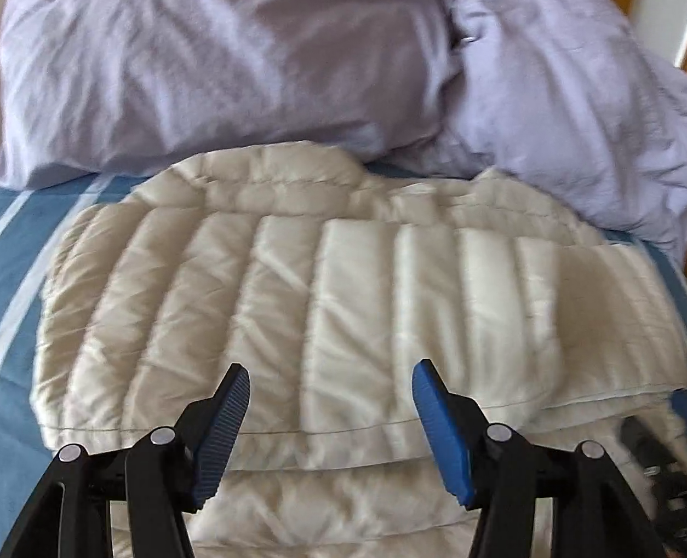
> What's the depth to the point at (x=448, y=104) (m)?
The camera is 0.338 m from the point at (x=448, y=104).
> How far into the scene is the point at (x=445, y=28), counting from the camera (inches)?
Estimated at 11.6 in.
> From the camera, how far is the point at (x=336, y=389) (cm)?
Close to 16.5 cm.
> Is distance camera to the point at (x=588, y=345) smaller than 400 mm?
Yes
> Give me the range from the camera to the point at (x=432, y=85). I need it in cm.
31.2 cm or so.
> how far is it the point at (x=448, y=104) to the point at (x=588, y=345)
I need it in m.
My estimate is 0.289 m.
